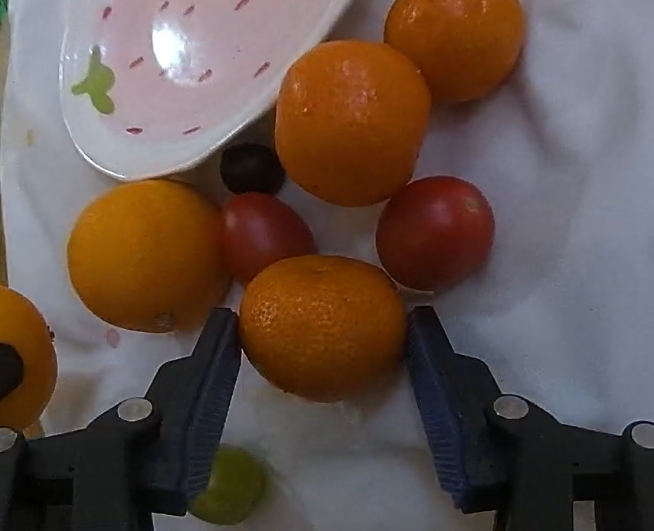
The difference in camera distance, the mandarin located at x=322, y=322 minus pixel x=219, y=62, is -0.076 meters.
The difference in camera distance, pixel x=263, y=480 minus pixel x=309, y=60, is 0.044 meters.
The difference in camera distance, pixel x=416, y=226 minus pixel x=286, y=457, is -0.036 meters.
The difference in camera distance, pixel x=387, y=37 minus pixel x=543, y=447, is 0.051 meters.
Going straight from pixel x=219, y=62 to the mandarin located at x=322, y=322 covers 0.134 meters.
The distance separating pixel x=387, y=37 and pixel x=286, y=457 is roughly 0.136 meters.
